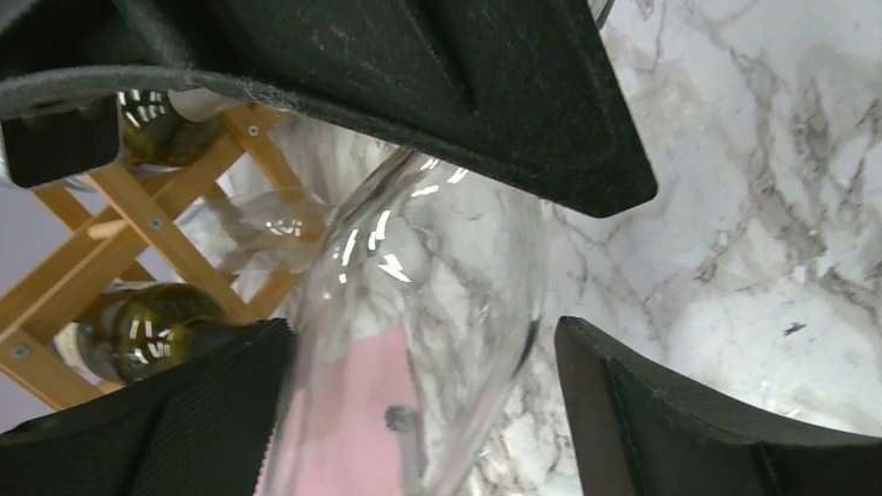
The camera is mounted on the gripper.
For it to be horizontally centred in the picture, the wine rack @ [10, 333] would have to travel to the right.
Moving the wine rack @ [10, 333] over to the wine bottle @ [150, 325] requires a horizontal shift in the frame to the right.
